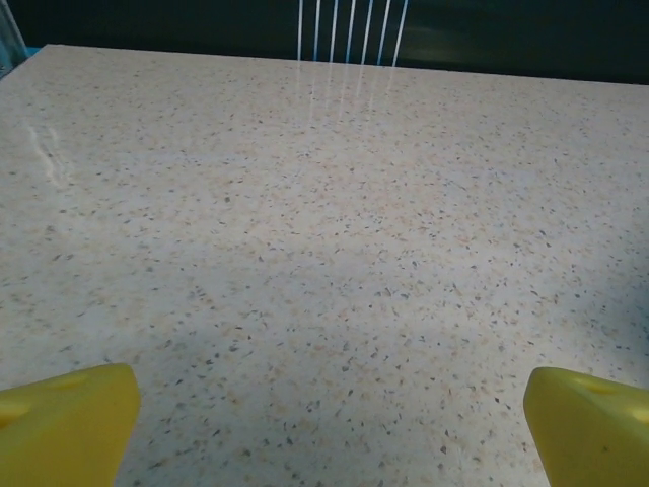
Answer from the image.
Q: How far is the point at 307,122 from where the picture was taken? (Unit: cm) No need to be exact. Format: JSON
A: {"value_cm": 34}
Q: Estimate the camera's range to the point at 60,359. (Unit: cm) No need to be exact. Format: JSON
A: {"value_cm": 18}
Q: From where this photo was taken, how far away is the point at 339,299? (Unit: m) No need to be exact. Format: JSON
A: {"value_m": 0.21}
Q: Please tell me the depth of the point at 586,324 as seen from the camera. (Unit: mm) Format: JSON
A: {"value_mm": 213}
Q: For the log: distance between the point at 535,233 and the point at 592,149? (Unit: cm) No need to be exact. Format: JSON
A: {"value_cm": 15}
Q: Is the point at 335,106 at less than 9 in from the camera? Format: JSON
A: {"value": false}
